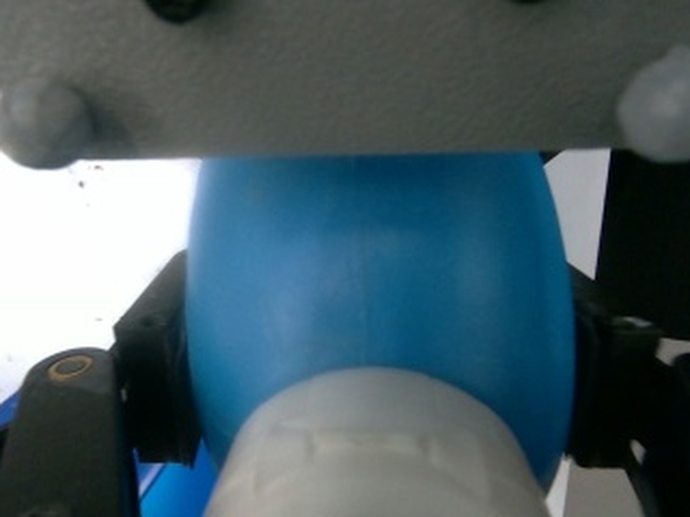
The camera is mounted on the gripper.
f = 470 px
Q: Find the distance between the pale cap @ <378, 453> and the camera. Reply in plain English.
A: The pale cap @ <378, 453> has a depth from the camera of 2.0 in.
Q: Can you tell if point <484, 240> is more than 1.7 in away from the camera? (Y/N)
A: Y
Q: Would you say point <277, 291> or point <585, 492> is farther from the camera? Reply in plain English.
A: Between point <585, 492> and point <277, 291>, the one that lies farther from the camera is point <585, 492>.
Q: How far back from the lens is point <333, 328>? Reply in plain English.
A: As far as I can tell, point <333, 328> is 2.5 in from the camera.
Q: Where along the depth axis is point <531, 203>, counting from the camera? Reply in plain English.
A: Point <531, 203> sits 2.7 in from the camera.
Q: what depth is point <378, 306> at
Reply in plain English.
A: From the viewpoint of this photo, point <378, 306> is 2.5 in away.
Q: Point <322, 266> is how far from the camera? Reply in plain English.
A: Relative to the camera, point <322, 266> sits at a depth of 2.5 in.
Q: Length of the straight line joining the pale cap @ <378, 453> and point <531, 203>? Reply in plain English.
A: From the pale cap @ <378, 453> to point <531, 203> it is 1.7 in.
